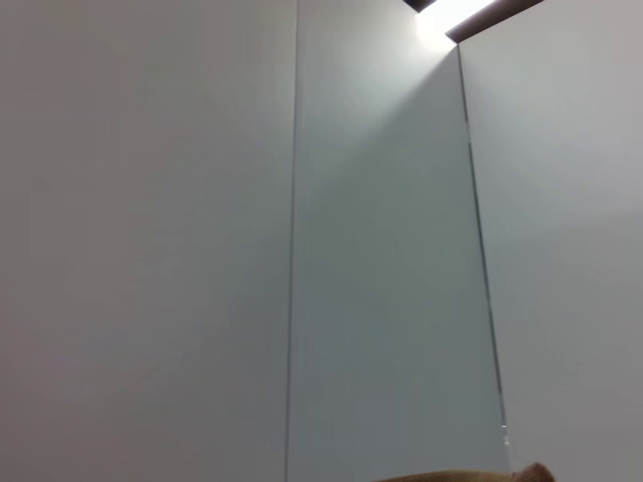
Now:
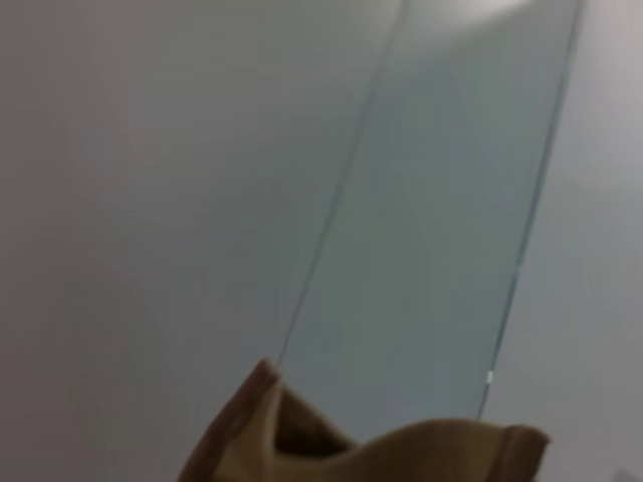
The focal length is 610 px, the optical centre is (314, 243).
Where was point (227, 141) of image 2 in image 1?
[159, 339]
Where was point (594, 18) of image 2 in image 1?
[470, 89]
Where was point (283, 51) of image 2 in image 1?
[188, 234]
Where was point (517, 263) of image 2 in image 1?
[493, 333]
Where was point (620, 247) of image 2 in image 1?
[578, 285]
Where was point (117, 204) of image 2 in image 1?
[62, 451]
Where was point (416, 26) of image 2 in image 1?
[308, 161]
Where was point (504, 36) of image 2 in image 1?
[394, 136]
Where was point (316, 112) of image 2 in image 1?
[240, 275]
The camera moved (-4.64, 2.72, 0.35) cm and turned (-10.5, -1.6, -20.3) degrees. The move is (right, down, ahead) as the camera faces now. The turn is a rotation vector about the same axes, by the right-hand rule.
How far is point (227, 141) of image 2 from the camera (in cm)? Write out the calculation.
Same point in image 1: (159, 339)
Lens distortion: small
Without the rotation = (159, 339) rotated by (10.5, 1.6, 20.3) degrees = (173, 173)
Disparity in x = 173 − 227 = -54 px
Pixels from centre = 173 − 314 = -141 px
Depth = (focal length × move right − pixels from centre × move ahead) ÷ disparity = (610 × (-4.64) − (-141) × 0.35) ÷ (-54) = (-2830.4 − (-49.35)) ÷ (-54) = -2781.05 ÷ (-54) = 51.5 cm
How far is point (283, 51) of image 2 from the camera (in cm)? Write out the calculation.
Same point in image 1: (188, 234)
Lens distortion: small
Without the rotation = (188, 234) rotated by (10.5, 1.6, 20.3) degrees = (233, 82)
Disparity in x = 233 − 283 = -50 px
Pixels from centre = 233 − 314 = -81 px
Depth = (focal length × move right − pixels from centre × move ahead) ÷ disparity = (610 × (-4.64) − (-81) × 0.35) ÷ (-50) = (-2830.4 − (-28.35)) ÷ (-50) = -2802.05 ÷ (-50) = 56.0 cm
